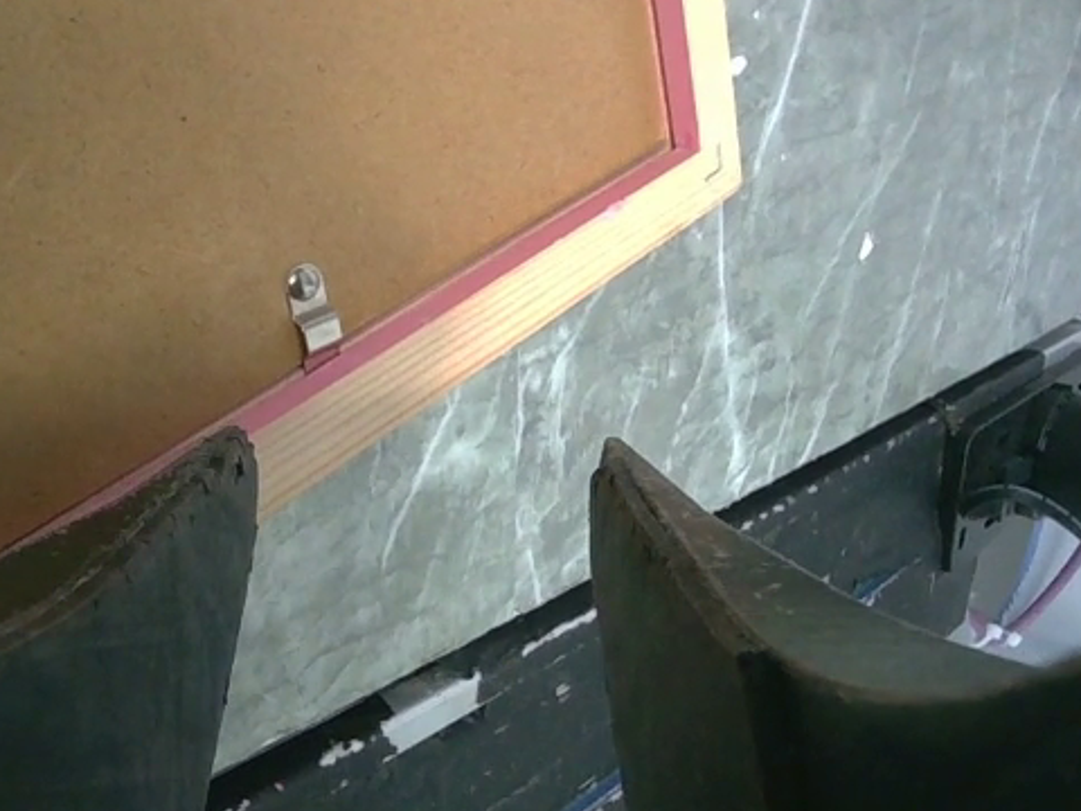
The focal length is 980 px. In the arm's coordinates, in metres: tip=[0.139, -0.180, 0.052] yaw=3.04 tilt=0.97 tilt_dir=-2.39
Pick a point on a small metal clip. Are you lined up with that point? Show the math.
Small metal clip: pixel (316, 321)
Spot straight below the gripper: (317, 411)
Offset right in the picture ≈ 0.005 m
Offset up in the picture ≈ 0.015 m
Picture right, in the arm's axes = (cos(yaw), sin(yaw)) = (cos(3.04), sin(3.04)) = (-0.995, 0.101)
Picture up, in the arm's axes = (-sin(yaw), cos(yaw)) = (-0.101, -0.995)
Move = offset right × picture right + offset up × picture up = 0.005 × (-0.995, 0.101) + 0.015 × (-0.101, -0.995) = (-0.006, -0.014) m
Target = tip + move = (0.139, -0.180) + (-0.006, -0.014) = (0.133, -0.194) m
Distance to move = √((-0.006)² + (-0.014)²) = 0.015 m
Lined up (within 0.02 m)? 0.015 < 0.02, so yes
